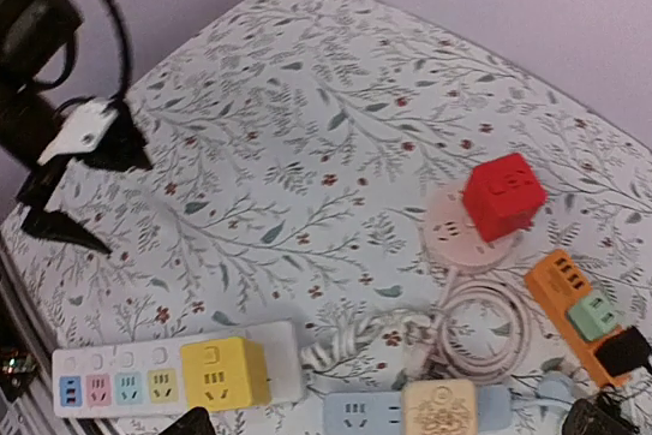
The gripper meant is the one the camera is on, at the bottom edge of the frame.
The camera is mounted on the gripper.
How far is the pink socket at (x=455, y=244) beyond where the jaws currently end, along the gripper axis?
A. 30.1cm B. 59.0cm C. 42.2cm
A
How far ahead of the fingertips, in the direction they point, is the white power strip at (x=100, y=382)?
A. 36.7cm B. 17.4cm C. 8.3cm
B
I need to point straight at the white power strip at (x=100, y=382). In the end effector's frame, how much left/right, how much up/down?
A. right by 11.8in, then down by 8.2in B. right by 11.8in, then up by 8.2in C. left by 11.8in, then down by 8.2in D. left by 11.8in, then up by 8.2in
C
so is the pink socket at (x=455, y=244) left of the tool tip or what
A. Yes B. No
B
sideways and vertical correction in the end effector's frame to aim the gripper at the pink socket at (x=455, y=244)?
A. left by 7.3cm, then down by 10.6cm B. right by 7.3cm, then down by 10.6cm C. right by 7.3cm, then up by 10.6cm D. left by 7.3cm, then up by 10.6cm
B
